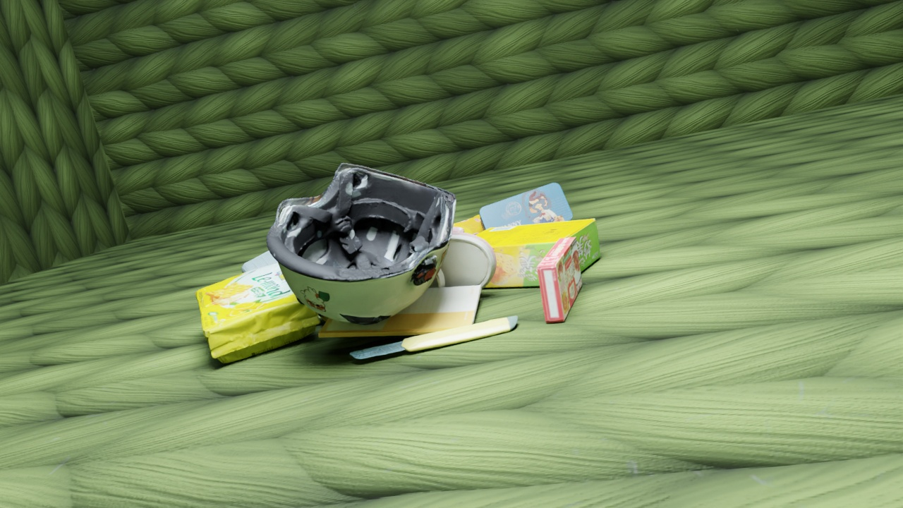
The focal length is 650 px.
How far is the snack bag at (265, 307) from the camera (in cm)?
100.8
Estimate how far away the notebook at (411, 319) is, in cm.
90.7
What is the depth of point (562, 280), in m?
0.850
